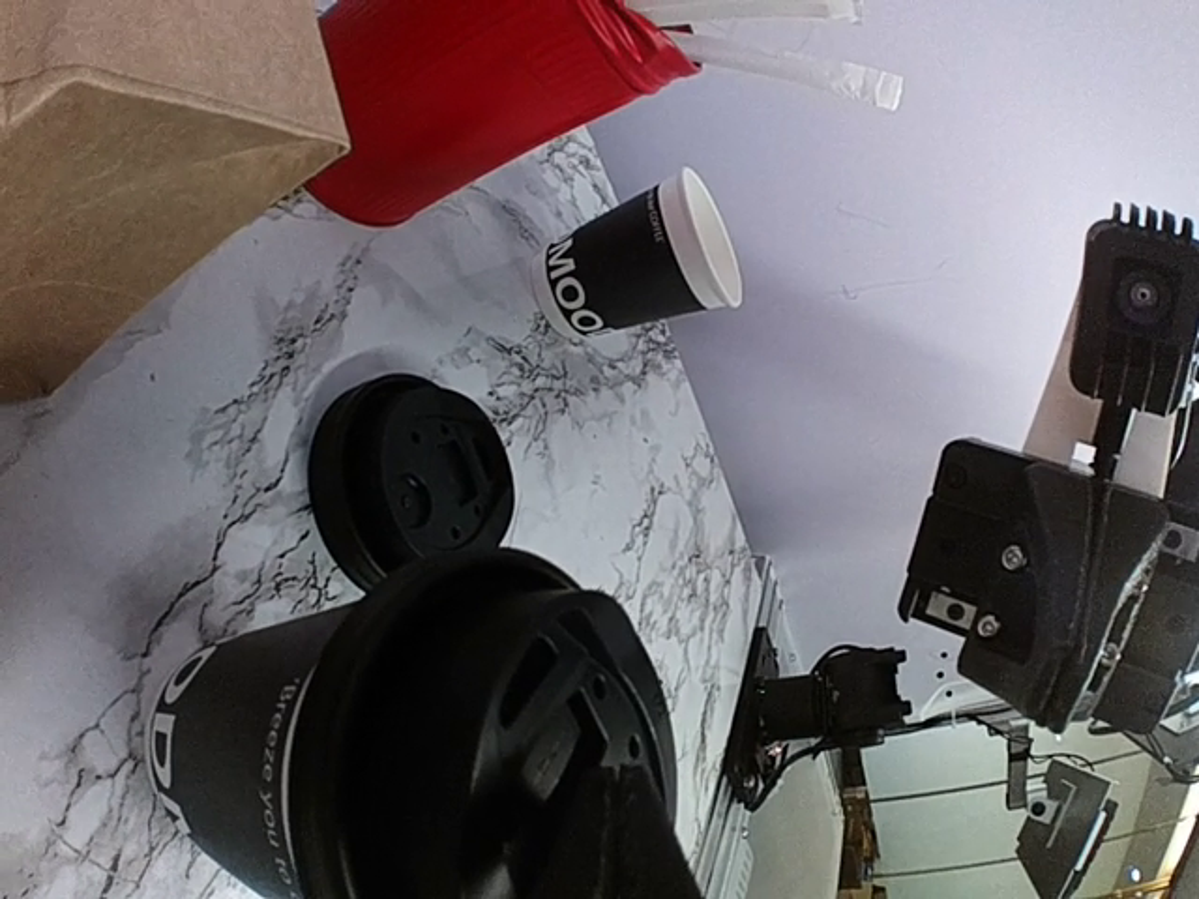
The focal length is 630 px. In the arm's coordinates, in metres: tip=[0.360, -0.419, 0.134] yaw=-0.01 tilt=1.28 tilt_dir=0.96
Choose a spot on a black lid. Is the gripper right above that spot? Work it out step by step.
Black lid: pixel (409, 476)
Going straight down, the gripper lands at: (227, 748)
Gap right in the image ≈ 0.040 m
Gap up in the image ≈ 0.100 m
Image right, in the arm's axes = (cos(yaw), sin(yaw)) = (cos(-0.01), sin(-0.01)) = (1.000, -0.010)
Image up, in the arm's axes = (-sin(yaw), cos(yaw)) = (0.010, 1.000)
Move = gap right × image right + gap up × image up = 0.040 × (1.000, -0.010) + 0.100 × (0.010, 1.000) = (0.041, 0.100) m
Target = tip + move = (0.360, -0.419) + (0.041, 0.100) = (0.401, -0.319) m
Length of the move = √(0.041² + 0.100²) = 0.108 m
Lined up (within 0.02 m)? 0.108 ≥ 0.02, so no
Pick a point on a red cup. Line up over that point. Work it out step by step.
Red cup: pixel (452, 85)
Going straight down, the gripper lands at: (227, 748)
Gap right in the image ≈ -0.027 m, after correcting for the viewing angle (in raw pixels, the point is right of the landing spot)
Gap up in the image ≈ 0.209 m
Image right, in the arm's axes = (cos(yaw), sin(yaw)) = (cos(-0.01), sin(-0.01)) = (1.000, -0.010)
Image up, in the arm's axes = (-sin(yaw), cos(yaw)) = (0.010, 1.000)
Move = gap right × image right + gap up × image up = -0.027 × (1.000, -0.010) + 0.209 × (0.010, 1.000) = (-0.025, 0.209) m
Target = tip + move = (0.360, -0.419) + (-0.025, 0.209) = (0.335, -0.210) m
Length of the move = √((-0.025)² + 0.209²) = 0.210 m
Already lined up (within 0.02 m)? 0.210 ≥ 0.02, so no
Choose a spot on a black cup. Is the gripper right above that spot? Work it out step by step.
Black cup: pixel (656, 261)
Going straight down, the gripper lands at: (227, 748)
Gap right in the image ≈ 0.132 m
Gap up in the image ≈ 0.256 m
Image right, in the arm's axes = (cos(yaw), sin(yaw)) = (cos(-0.01), sin(-0.01)) = (1.000, -0.010)
Image up, in the arm's axes = (-sin(yaw), cos(yaw)) = (0.010, 1.000)
Move = gap right × image right + gap up × image up = 0.132 × (1.000, -0.010) + 0.256 × (0.010, 1.000) = (0.135, 0.255) m
Target = tip + move = (0.360, -0.419) + (0.135, 0.255) = (0.495, -0.164) m
Length of the move = √(0.135² + 0.255²) = 0.289 m
Lined up (within 0.02 m)? 0.289 ≥ 0.02, so no
